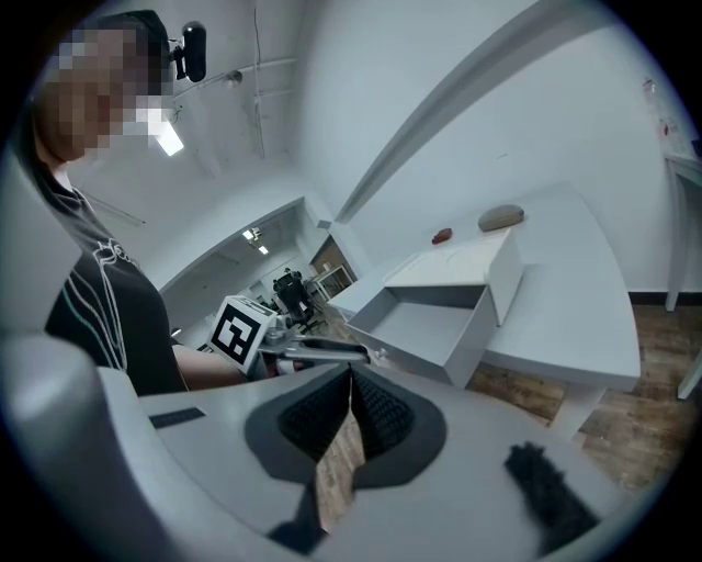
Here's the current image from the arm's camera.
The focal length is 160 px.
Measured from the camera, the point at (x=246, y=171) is 211 cm away.
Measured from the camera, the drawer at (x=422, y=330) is 26 cm away.
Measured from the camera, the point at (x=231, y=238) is 219 cm away.
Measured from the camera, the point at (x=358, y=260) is 265 cm away.
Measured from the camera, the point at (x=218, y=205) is 199 cm away.
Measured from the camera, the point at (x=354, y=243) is 262 cm away.
